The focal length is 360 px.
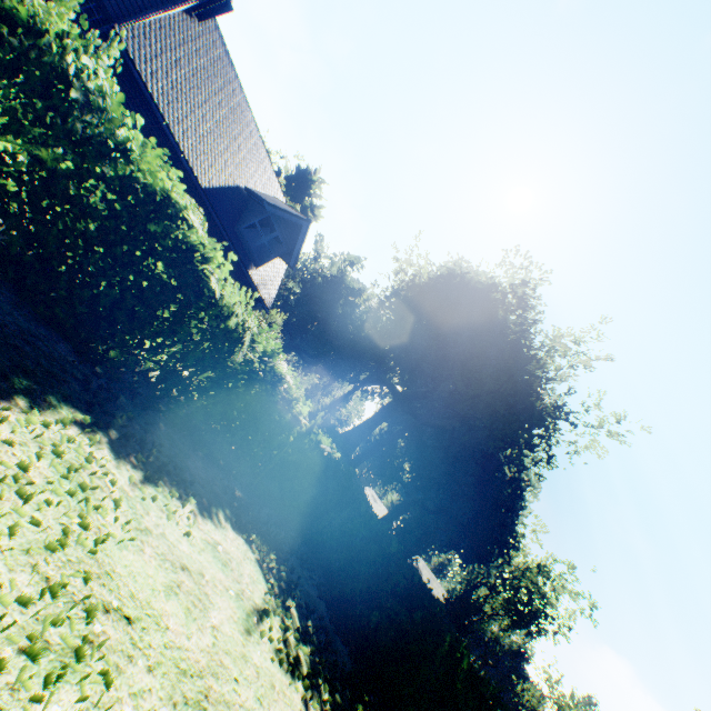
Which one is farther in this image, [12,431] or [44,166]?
[44,166]

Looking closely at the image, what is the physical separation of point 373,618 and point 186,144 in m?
16.0

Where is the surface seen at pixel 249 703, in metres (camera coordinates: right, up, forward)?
(-1.08, -3.56, 3.63)

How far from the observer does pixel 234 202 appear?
1516 cm

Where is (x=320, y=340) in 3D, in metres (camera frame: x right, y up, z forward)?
(-6.31, 2.71, 64.12)

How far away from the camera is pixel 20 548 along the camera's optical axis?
246cm

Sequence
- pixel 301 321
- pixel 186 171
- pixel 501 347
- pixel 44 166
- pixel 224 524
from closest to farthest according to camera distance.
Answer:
pixel 44 166
pixel 224 524
pixel 186 171
pixel 501 347
pixel 301 321

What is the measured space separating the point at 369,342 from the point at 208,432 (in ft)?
121

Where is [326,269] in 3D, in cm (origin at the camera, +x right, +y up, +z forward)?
(-546, 1597, 6594)

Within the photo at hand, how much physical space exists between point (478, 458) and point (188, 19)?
3899cm

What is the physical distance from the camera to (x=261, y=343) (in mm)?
6957

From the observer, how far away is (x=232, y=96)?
51.2 ft

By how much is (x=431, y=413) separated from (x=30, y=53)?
2962cm

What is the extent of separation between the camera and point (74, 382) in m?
4.28

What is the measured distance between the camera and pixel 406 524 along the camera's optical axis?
19828 mm

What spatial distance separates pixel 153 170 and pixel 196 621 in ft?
16.8

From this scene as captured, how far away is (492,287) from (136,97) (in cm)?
3238

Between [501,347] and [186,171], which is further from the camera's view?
[501,347]

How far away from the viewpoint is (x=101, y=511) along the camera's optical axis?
10.4ft

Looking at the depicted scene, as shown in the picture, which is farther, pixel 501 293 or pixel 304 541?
pixel 501 293

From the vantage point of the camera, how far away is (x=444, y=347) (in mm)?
37969

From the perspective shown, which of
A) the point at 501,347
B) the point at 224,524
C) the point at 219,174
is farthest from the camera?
the point at 501,347

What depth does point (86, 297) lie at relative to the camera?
4461 mm
